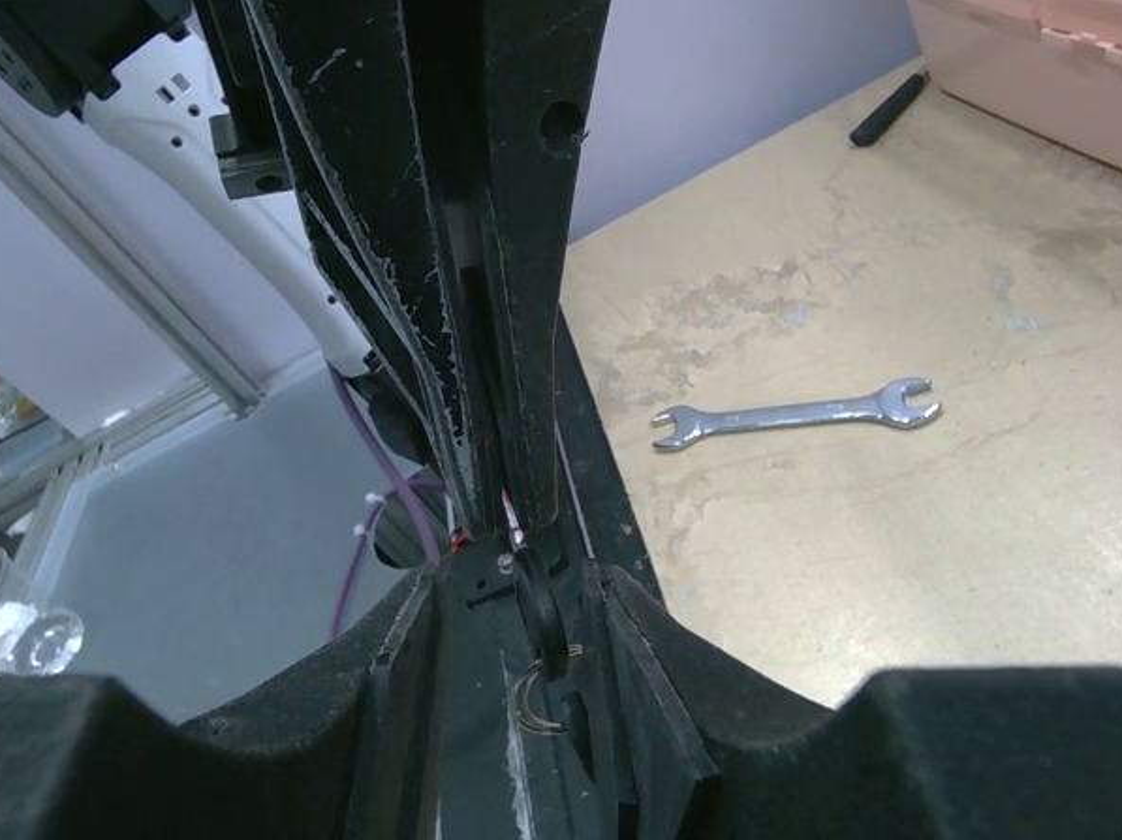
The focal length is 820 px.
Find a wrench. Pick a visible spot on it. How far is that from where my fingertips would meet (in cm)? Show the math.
Where the fingertips would meet: pixel (517, 545), depth ≈ 14.8 cm
Wrench: pixel (880, 406), depth ≈ 46.4 cm
Forward = object depth - fingertip depth = 46.4 - 14.8 = 31.6 cm
Right of the fingertips ≈ 20.3 cm
Down from the fingertips ≈ -2.2 cm
Straight-line distance = sqrt(forward^2 + right^2 + down^2) = sqrt(31.6^2 + 20.3^2 + (-2.2)^2) = 37.6 cm
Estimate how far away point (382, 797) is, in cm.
8.1
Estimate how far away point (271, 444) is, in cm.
74.8
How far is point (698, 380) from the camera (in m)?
0.56
